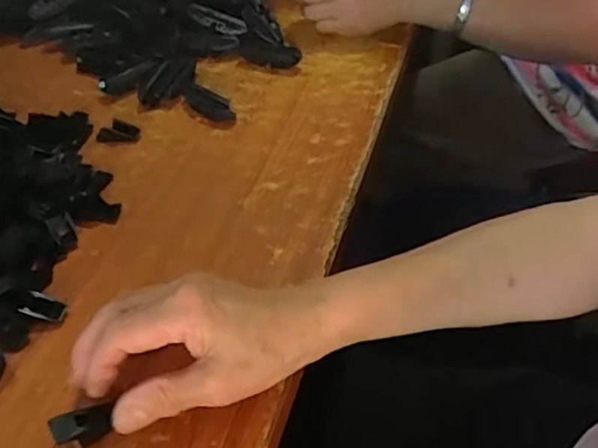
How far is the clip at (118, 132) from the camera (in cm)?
55.9
